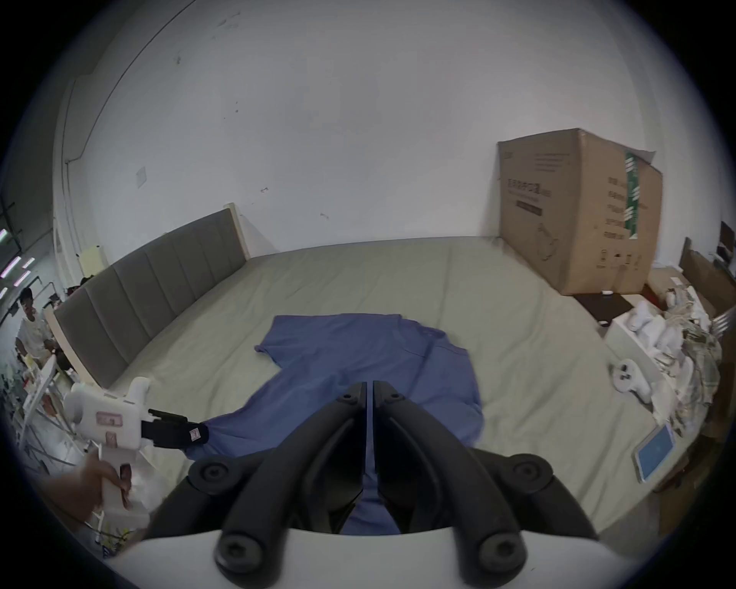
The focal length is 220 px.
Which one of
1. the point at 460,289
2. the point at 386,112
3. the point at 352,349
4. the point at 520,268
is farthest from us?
the point at 386,112

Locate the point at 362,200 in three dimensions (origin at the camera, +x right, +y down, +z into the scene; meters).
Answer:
(-0.026, -0.483, 1.046)

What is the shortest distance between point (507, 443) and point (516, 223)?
0.895 meters

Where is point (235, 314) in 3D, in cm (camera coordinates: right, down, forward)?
(-45.8, 6.7, 66.6)

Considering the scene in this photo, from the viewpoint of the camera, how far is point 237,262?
3.833 ft

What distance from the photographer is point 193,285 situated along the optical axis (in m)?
0.851

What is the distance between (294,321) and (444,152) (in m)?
0.987

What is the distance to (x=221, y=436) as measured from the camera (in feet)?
0.923

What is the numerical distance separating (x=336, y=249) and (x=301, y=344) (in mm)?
702

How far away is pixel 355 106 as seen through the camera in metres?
0.793

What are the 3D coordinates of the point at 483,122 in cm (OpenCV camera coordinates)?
(55.5, -82.9, 73.3)

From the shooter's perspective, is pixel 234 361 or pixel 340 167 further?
pixel 340 167

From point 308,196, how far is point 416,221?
23.33 inches

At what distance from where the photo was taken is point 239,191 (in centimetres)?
108.7

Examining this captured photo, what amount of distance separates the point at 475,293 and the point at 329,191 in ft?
2.872

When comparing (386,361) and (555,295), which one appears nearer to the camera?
(386,361)

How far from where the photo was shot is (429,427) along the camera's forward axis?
2.61 inches

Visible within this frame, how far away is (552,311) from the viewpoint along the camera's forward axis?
44.7cm

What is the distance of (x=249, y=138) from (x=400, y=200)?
0.941 meters

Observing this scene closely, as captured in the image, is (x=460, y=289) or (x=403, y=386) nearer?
(x=403, y=386)

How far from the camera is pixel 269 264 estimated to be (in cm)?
108.1

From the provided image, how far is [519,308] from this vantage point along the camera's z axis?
0.484 m

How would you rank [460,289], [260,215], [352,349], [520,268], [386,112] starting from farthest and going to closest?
[260,215] > [386,112] > [520,268] > [460,289] > [352,349]
